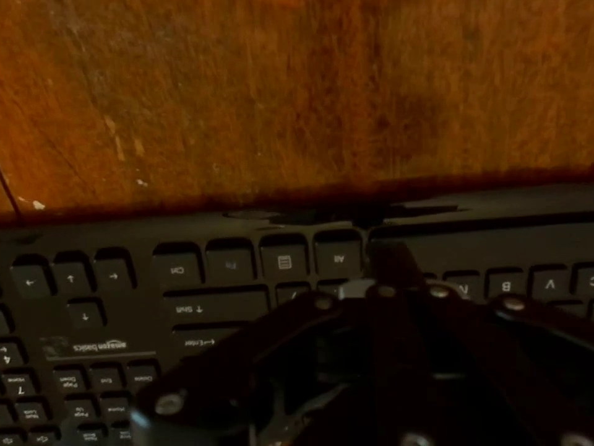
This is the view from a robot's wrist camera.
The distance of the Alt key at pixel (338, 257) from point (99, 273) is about 107 millimetres.
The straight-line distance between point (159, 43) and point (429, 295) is 135 millimetres.
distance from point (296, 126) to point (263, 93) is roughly 19 millimetres
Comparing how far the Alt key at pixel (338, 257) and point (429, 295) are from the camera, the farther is the Alt key at pixel (338, 257).
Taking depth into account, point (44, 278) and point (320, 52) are 156 millimetres apart.
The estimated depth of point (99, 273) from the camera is 204 millimetres.
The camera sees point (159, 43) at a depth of 174 millimetres.
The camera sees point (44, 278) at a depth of 206 millimetres.
